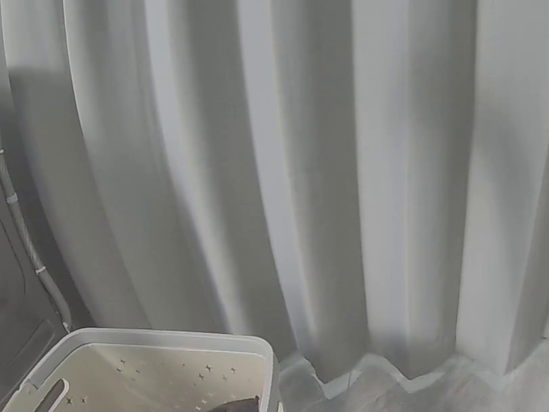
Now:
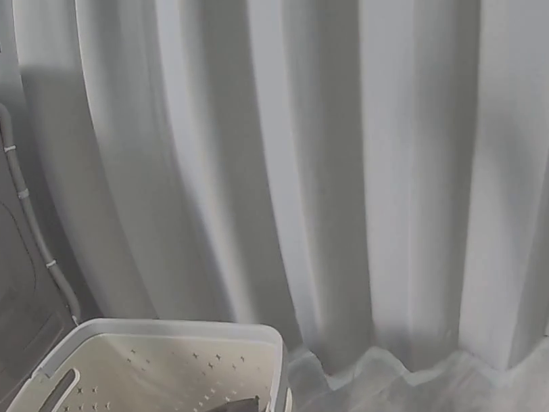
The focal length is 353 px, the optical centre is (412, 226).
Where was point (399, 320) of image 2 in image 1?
[395, 325]
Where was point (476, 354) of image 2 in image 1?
[475, 358]
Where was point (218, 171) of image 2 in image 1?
[208, 175]
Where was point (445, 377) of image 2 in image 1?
[442, 384]
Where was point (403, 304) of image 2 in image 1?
[400, 309]
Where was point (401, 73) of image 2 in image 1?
[396, 73]
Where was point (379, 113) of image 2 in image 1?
[373, 115]
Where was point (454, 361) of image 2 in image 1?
[452, 367]
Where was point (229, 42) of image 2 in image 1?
[218, 42]
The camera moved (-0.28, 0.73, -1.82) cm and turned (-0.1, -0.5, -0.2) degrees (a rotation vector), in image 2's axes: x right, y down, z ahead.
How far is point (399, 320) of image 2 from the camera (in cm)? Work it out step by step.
Same point in image 1: (395, 325)
Lens distortion: small
Corrected for the turn = (395, 325) rotated by (0.1, 0.5, 0.2) degrees = (398, 324)
Parallax in y = 324 − 320 = 4 px, too small to triangulate
Estimated depth ≈ 74.6 cm
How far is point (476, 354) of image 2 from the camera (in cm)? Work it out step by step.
Same point in image 1: (475, 358)
Lens distortion: too large to triangulate
Estimated depth ≈ 81.9 cm
